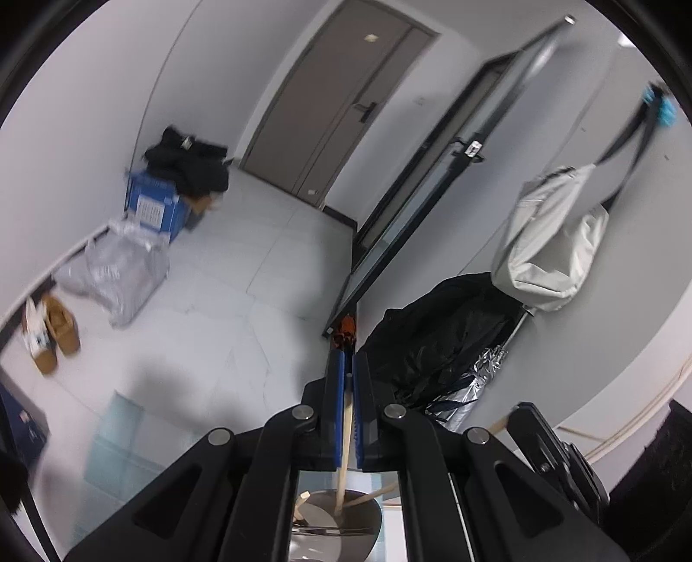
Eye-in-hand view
foreground pick, the point at (409,357) vs the point at (353,190) = point at (409,357)
the point at (258,228) z distance from camera (centimeters) = 159
the point at (559,389) depth from viewpoint (centimeters) = 33
